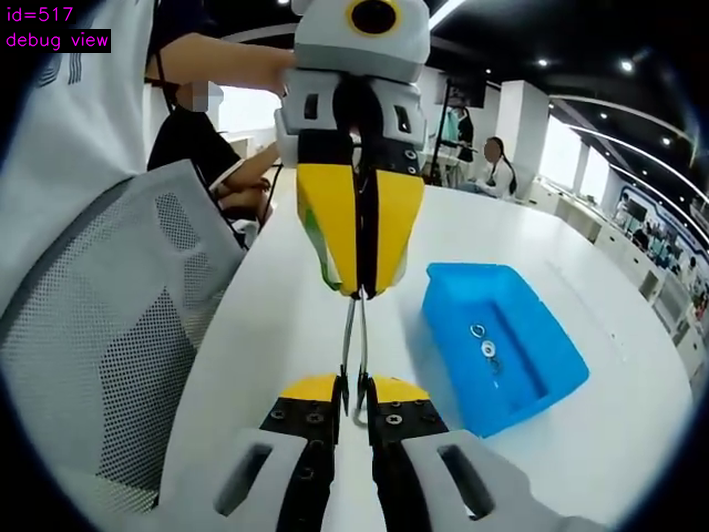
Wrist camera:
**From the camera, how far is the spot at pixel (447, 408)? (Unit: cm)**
It's about 15.3 centimeters away.

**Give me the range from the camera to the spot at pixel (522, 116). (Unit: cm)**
Approximately 253.6 centimeters.

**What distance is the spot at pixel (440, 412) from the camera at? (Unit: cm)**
The spot at pixel (440, 412) sits about 15.0 centimeters away.

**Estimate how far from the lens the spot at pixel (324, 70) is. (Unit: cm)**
Looks like 9.8 centimeters.

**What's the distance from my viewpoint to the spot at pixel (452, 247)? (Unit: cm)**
It's roughly 37.4 centimeters from the lens.

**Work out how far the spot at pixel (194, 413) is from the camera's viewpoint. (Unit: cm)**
The depth is 12.1 centimeters.

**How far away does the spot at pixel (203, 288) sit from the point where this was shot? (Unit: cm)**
Somewhere near 23.9 centimeters.

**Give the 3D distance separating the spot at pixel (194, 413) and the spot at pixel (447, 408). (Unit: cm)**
Just about 19.7 centimeters.

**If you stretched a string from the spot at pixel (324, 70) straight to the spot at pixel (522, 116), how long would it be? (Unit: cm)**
They're about 446.8 centimeters apart.

